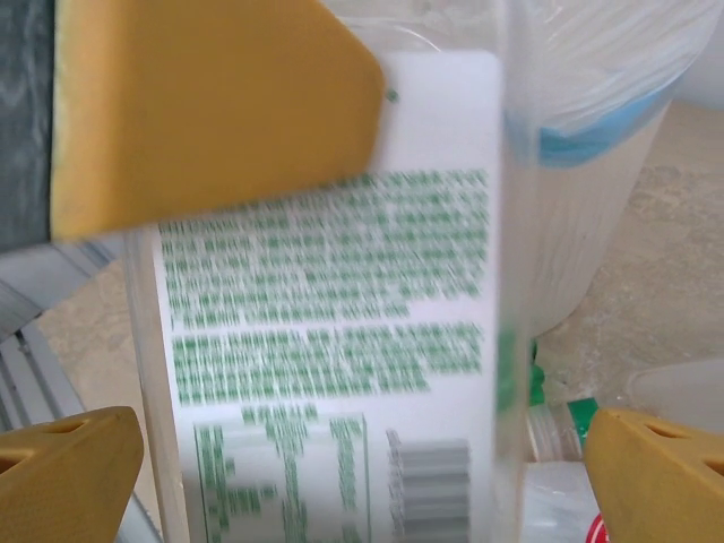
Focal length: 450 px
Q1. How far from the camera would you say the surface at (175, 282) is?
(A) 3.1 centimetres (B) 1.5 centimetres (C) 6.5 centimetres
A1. C

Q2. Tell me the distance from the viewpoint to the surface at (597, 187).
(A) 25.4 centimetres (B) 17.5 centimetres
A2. A

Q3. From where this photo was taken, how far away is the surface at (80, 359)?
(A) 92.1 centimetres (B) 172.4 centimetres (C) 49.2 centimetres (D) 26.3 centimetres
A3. C

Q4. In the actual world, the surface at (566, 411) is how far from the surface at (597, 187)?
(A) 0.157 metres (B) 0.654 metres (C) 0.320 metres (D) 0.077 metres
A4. A

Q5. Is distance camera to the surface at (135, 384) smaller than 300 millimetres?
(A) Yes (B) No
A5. B

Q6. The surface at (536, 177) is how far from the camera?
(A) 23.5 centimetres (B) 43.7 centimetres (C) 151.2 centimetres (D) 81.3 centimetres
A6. A

